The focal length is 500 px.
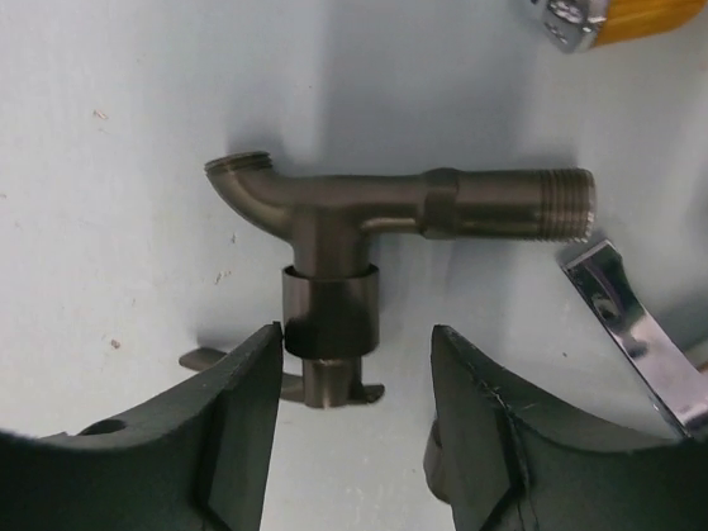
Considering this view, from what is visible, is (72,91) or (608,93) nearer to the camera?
(608,93)

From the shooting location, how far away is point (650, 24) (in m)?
0.103

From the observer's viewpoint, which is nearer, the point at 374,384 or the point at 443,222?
the point at 443,222

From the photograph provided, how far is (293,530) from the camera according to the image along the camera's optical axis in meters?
0.206

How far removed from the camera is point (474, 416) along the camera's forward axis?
8.9 centimetres

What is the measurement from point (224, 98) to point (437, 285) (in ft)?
0.287

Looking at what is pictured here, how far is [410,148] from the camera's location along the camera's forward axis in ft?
0.477

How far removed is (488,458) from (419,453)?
0.107 metres

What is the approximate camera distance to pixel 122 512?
55 mm

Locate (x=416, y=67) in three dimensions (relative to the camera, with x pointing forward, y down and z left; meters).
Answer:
(0.138, -0.055, -0.017)

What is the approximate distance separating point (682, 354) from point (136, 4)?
0.185 m

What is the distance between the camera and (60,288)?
19.0 centimetres

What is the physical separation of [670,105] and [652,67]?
11 mm

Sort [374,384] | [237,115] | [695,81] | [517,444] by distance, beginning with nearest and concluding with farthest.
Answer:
[517,444]
[695,81]
[237,115]
[374,384]

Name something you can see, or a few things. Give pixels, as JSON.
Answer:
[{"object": "short water faucet", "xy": [331, 214]}]

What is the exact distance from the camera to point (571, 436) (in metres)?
0.067

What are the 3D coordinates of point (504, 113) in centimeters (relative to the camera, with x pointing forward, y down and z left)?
(13.7, -4.2, -4.2)

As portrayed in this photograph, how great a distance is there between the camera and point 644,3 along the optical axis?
99 mm
